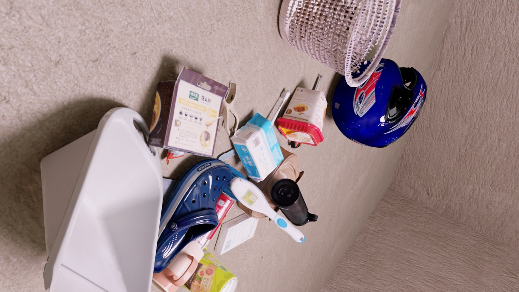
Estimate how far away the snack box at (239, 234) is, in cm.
103.7
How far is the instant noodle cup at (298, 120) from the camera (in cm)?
98.5
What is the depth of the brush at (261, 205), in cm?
89.5
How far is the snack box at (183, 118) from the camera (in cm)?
61.0
